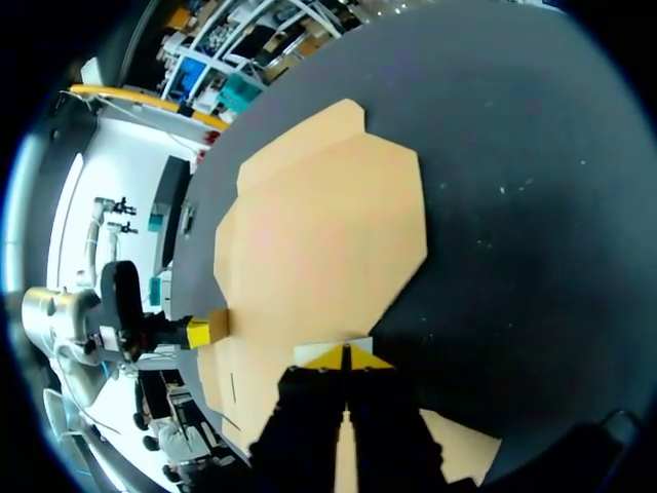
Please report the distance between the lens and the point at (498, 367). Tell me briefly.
In this image, the depth of the point at (498, 367) is roughly 7.4 centimetres.
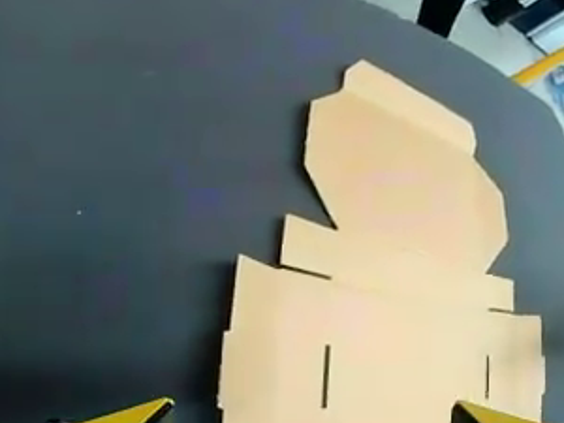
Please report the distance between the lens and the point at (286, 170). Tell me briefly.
In this image, the depth of the point at (286, 170) is roughly 29.5 centimetres.
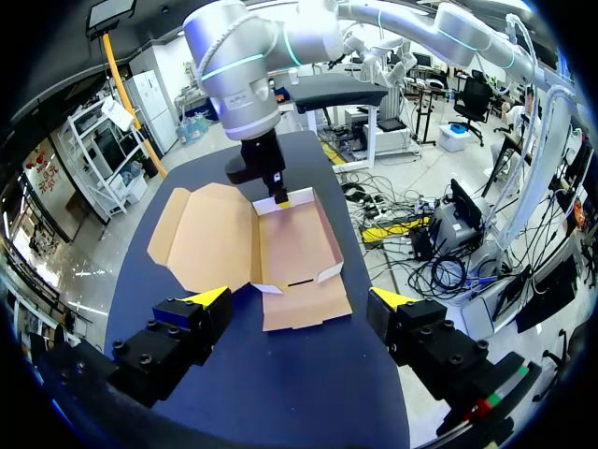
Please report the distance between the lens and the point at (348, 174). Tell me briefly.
In this image, the depth of the point at (348, 174) is roughly 171.6 centimetres.
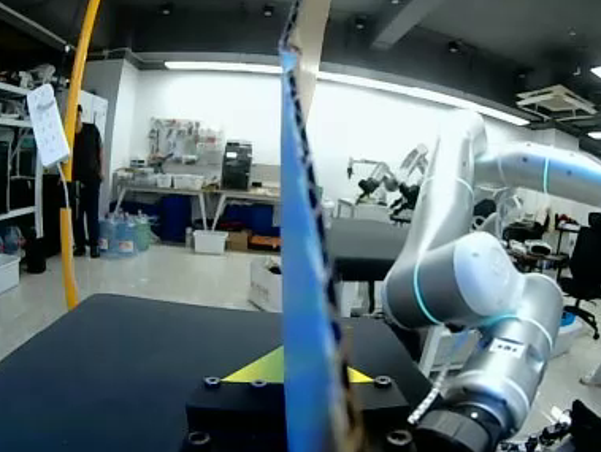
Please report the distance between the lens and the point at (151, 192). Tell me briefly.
In this image, the depth of the point at (151, 192) is roughly 434.5 centimetres.
